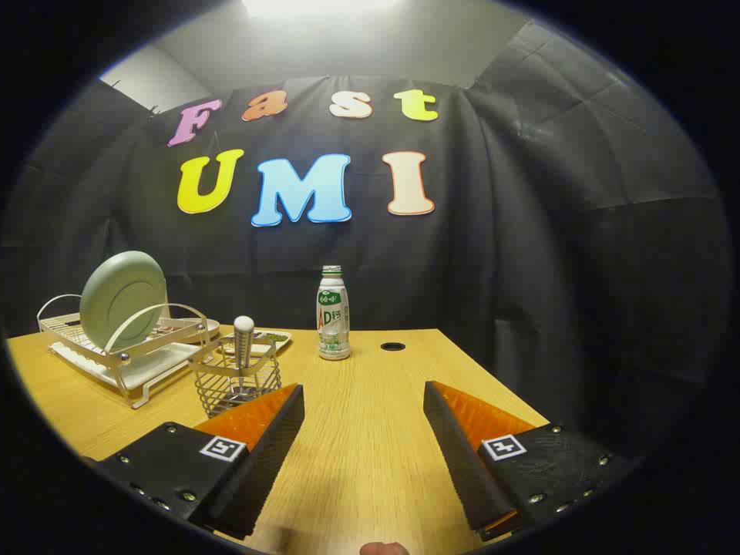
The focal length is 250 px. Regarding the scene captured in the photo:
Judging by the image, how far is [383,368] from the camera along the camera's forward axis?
1.346 ft

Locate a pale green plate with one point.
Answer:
(122, 298)

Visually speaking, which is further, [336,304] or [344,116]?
[344,116]

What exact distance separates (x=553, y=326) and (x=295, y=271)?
80.4 centimetres

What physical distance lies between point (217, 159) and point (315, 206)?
520 mm

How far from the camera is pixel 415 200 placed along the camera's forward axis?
2.709 feet

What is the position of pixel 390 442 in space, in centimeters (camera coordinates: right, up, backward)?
(2.0, -18.4, -19.6)

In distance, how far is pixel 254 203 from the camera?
2.583 feet

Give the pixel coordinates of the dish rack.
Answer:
(123, 351)

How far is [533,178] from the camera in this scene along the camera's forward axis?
2.029 feet

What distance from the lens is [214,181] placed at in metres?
0.777

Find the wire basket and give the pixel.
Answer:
(237,381)

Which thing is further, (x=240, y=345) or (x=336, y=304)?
(x=336, y=304)

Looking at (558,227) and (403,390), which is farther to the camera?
(558,227)

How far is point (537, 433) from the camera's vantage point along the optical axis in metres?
0.061

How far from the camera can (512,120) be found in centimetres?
63.4

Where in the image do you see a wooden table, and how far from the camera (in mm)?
[362,432], 214 mm

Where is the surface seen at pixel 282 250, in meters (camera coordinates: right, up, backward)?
(-0.286, 0.105, -0.789)

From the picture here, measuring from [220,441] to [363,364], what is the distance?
381mm

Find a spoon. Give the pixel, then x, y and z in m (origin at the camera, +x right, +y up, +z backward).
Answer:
(243, 347), at (-0.088, -0.055, -0.154)

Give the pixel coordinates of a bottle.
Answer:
[333,314]

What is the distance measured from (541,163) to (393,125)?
0.588 metres

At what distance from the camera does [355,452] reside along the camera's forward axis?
0.585 ft
